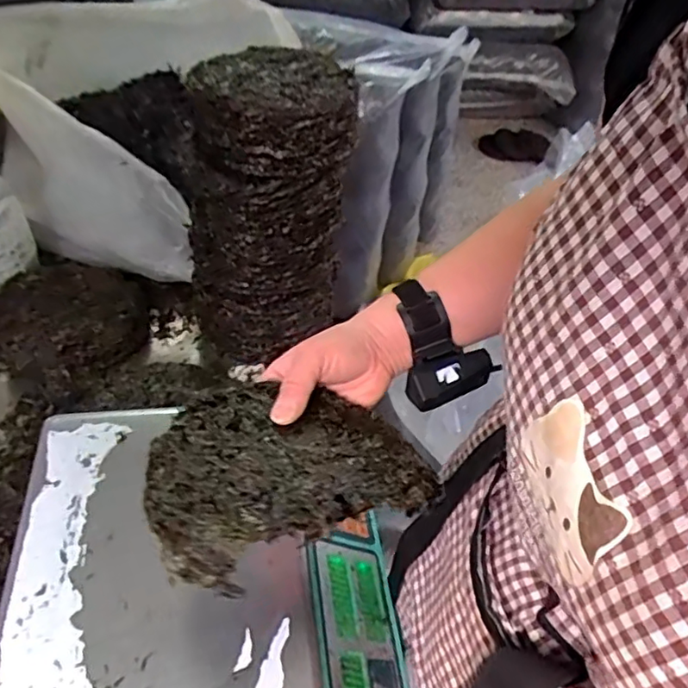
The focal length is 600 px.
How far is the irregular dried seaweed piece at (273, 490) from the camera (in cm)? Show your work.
Opposite edges: (164, 567), (415, 449)
Actual span: about 18.9 cm
Apparent span = sqrt((415 - 164)^2 + (567 - 449)^2) = 277 px
Depth = focal length * actual span / apparent span = 600 * 18.9 / 277 = 40.9 cm
